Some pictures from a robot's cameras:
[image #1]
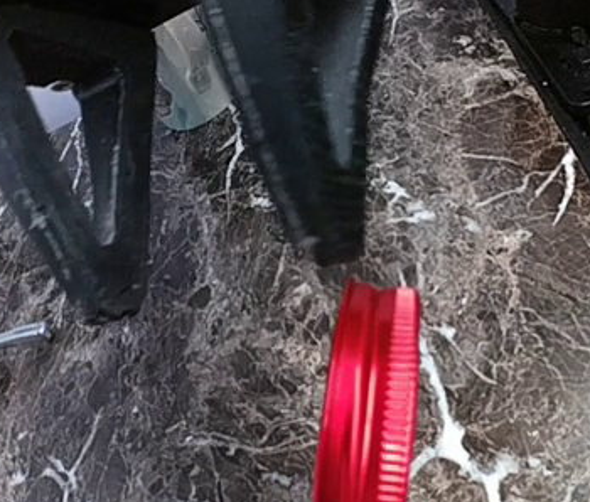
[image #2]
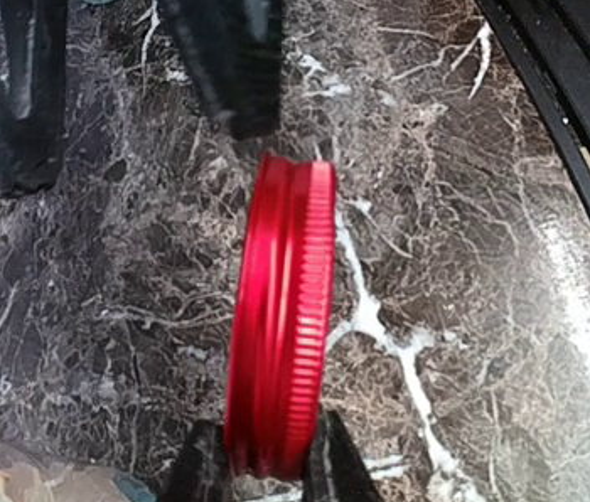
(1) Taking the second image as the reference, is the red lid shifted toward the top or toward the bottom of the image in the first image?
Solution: toward the bottom
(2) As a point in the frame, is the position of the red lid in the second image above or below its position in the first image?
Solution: above
